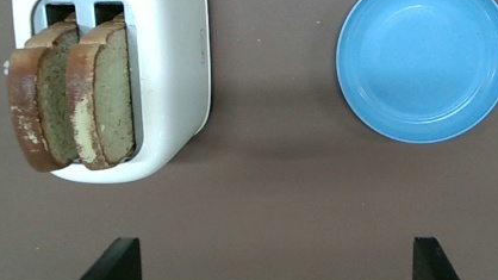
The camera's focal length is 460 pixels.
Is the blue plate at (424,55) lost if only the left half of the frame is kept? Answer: yes
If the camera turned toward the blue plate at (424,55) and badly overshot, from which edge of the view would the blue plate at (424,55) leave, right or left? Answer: left
